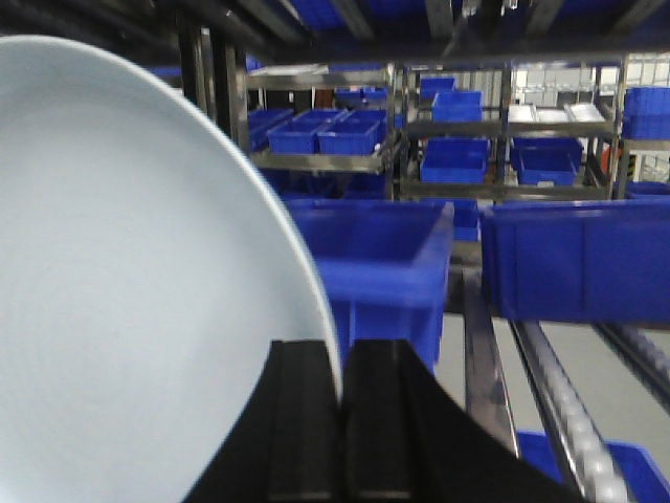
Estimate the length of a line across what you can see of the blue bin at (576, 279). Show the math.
Real size ≈ 18.6 cm
Opposite edges: (575, 203), (578, 321)
Apparent size = √((578 − 575)² + (321 − 203)²) = 118 px
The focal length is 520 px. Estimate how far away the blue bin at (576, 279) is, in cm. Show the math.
Depth = focal length × real size ÷ apparent size = 520 × 18.6 ÷ 118 = 82.0 cm
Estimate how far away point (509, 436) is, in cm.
42.9
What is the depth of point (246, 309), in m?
0.154
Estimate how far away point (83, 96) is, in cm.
15.8
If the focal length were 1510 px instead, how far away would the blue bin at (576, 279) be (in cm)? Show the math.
Depth = focal length × real size ÷ apparent size = 1510 × 18.6 ÷ 118 = 238.0 cm
